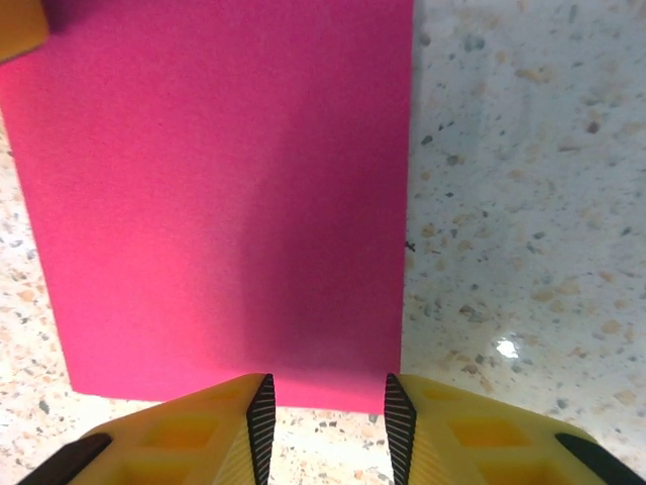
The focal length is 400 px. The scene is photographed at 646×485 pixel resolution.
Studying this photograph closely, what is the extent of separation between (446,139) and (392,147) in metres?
0.011

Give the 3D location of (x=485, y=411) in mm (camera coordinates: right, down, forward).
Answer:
(28, 29, 69)

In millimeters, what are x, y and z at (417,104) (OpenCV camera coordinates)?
(18, -28, 77)

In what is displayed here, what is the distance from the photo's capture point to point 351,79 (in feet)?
0.255

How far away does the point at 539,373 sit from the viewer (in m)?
0.092

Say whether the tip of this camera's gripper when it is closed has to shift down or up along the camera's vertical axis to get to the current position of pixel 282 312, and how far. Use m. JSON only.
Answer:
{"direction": "up", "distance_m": 0.018}

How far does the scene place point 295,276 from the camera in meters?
0.094

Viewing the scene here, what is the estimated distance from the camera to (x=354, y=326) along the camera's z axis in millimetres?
96

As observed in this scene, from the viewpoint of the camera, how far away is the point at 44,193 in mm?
100

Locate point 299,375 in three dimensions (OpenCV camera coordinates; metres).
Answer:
(-0.007, 0.034, 0.104)

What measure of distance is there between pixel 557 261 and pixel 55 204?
0.120 meters

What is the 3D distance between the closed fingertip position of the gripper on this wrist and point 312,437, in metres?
0.026

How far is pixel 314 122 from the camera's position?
82mm

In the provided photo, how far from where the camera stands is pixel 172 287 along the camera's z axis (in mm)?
102

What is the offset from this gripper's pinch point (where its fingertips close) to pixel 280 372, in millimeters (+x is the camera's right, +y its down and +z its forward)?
(-13, -1, 12)

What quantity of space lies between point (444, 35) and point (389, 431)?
0.083 metres

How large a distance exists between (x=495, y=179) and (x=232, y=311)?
6.9 centimetres

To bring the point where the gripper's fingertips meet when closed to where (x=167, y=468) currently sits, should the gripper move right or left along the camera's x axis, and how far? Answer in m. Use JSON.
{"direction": "left", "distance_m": 0.024}

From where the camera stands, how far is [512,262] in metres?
0.084

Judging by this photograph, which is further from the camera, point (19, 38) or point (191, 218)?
point (191, 218)

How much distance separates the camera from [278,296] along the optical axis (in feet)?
0.319

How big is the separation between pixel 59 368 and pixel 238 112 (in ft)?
0.322

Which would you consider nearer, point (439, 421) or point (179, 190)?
point (439, 421)

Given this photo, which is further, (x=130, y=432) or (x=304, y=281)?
(x=304, y=281)

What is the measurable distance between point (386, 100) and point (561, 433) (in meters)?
0.065
